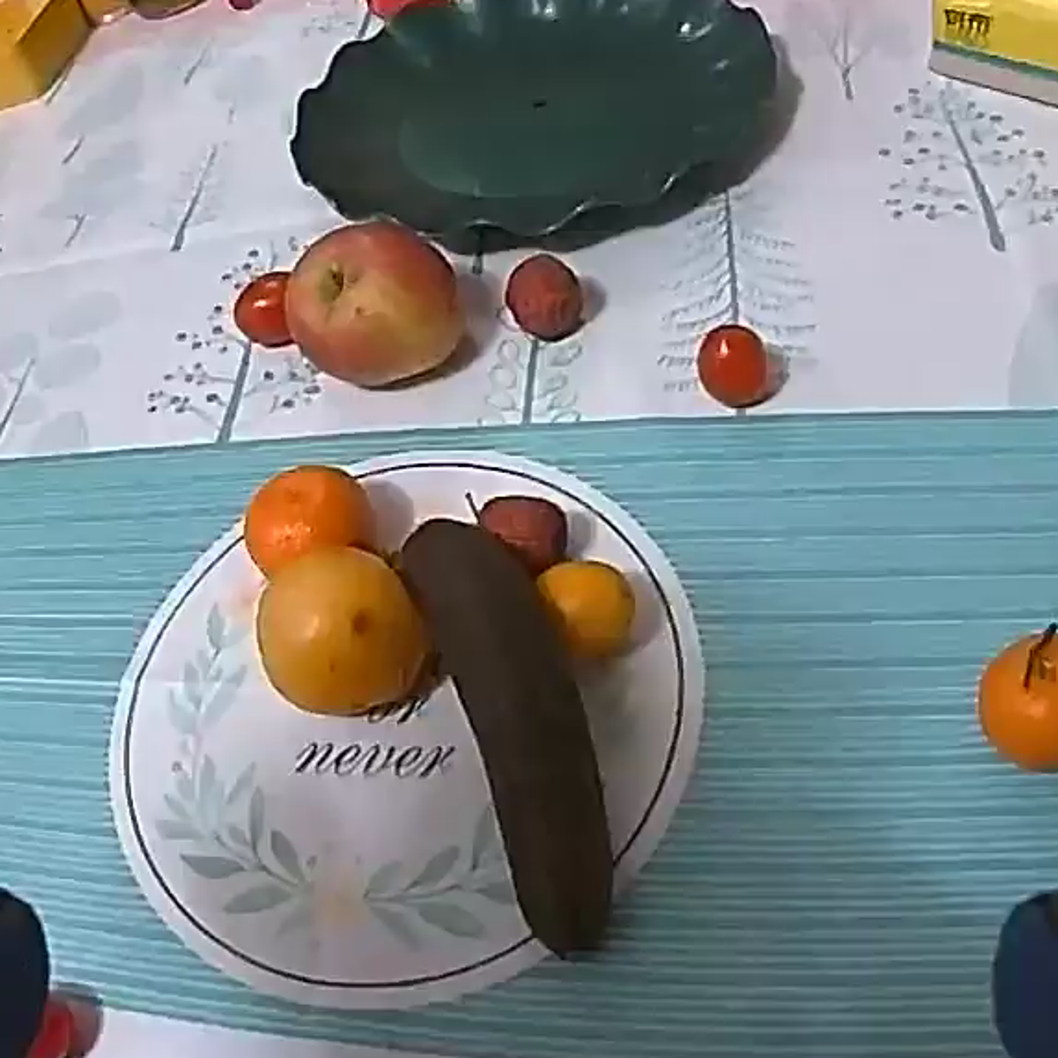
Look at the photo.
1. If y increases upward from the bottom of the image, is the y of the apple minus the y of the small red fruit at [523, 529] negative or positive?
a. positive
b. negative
a. positive
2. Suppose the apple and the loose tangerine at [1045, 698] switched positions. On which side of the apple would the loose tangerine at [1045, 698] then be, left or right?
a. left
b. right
a. left
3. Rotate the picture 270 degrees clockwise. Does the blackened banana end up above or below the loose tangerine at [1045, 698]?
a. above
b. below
b. below
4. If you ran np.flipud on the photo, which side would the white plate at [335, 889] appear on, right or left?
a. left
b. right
a. left
